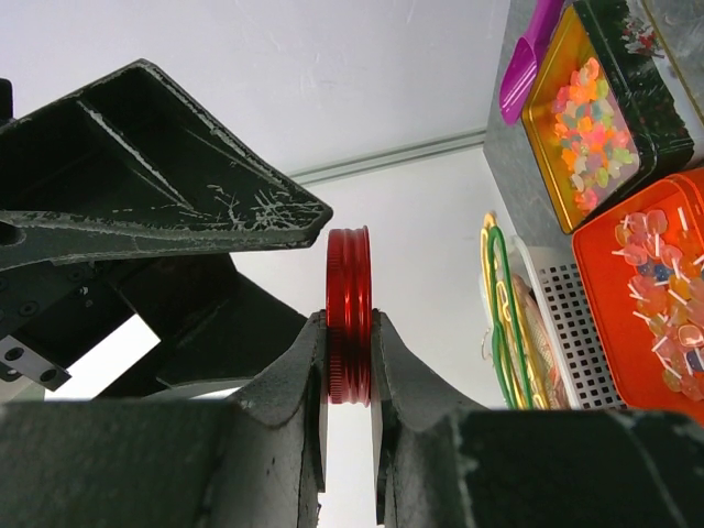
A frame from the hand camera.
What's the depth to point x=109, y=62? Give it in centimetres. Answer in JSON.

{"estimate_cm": 61.6}

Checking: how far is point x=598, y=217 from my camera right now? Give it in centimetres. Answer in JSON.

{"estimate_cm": 39.2}

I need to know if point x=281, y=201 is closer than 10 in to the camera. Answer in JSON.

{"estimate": true}

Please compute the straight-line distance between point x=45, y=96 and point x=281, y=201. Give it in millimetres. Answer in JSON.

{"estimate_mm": 742}

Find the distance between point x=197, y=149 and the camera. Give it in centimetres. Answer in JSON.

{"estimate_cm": 13.1}

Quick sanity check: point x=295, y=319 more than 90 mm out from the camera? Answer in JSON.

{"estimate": true}

